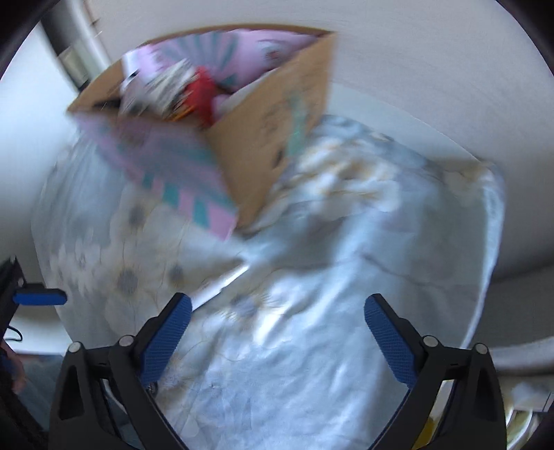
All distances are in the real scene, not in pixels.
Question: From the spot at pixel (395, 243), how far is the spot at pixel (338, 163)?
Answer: 0.095 m

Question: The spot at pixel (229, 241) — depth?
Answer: 0.174 m

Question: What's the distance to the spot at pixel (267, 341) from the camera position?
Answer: 0.133 m

